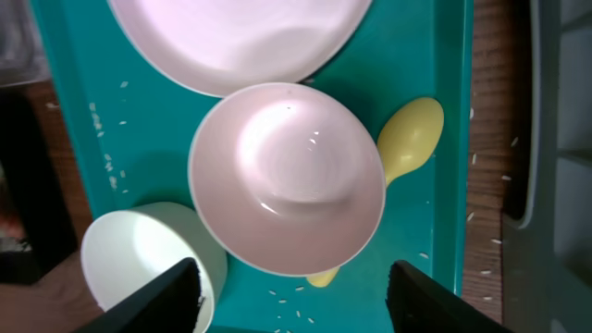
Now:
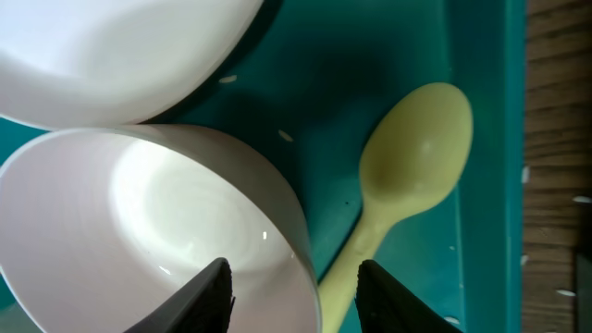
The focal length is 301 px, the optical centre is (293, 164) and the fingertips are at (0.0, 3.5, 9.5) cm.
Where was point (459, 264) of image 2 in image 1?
[431, 214]
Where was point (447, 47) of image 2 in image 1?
[433, 78]
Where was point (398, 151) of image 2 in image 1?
[400, 133]
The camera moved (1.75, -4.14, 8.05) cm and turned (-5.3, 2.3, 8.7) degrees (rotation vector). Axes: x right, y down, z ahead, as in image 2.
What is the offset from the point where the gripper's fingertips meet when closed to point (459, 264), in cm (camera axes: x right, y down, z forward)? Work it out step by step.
Match in image 1: (431, 214)
Lens distortion: small
Without the rotation = (431, 214) rotated by (5.3, -2.3, -8.7) degrees = (419, 165)
Shift in y = 165 - 264 = -99 px
Pixels from centre = 165 - 164 = 1 px
Depth = (focal length × move down - pixels from centre × move ahead) / shift = (301 × (-4.14) - 1 × 8.05) / (-99) = (-1246.14 - 8.05) / (-99) = -1254.19 / (-99) = 12.7 cm
Right of the camera = (x - centre x) × depth / focal length = (459 - 293) × 12.7 / 301 = 7.0 cm
Down from the camera = (y - centre y) × depth / focal length = (264 - 164) × 12.7 / 301 = 4.2 cm
From the fingertips = (right, down, depth) - fingertips = (7.0, 4.2, 12.7) - (0.0, 3.5, 9.5) = (7.0, 0.7, 3.2) cm
Is that point where the fingertips would close? no
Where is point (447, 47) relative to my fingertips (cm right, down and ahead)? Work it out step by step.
Match in image 1: (433, 78)
Lens distortion: small
Without the rotation = (433, 78) rotated by (5.3, -2.3, -8.7) degrees = (406, 29)
Shift in x = 406 - 447 = -41 px
Pixels from centre = 406 - 293 = 113 px
Depth = (focal length × move right - pixels from centre × move ahead) / shift = (301 × 1.75 - 113 × 8.05) / (-41) = (526.75 - 909.65) / (-41) = -382.9 / (-41) = 9.3 cm
Right of the camera = (x - centre x) × depth / focal length = (447 - 293) × 9.3 / 301 = 4.8 cm
Down from the camera = (y - centre y) × depth / focal length = (47 - 164) × 9.3 / 301 = -3.6 cm
From the fingertips = (right, down, depth) - fingertips = (4.8, -3.6, 9.3) - (0.0, 3.5, 9.5) = (4.8, -7.1, -0.2) cm
Is that point where the fingertips would close? no
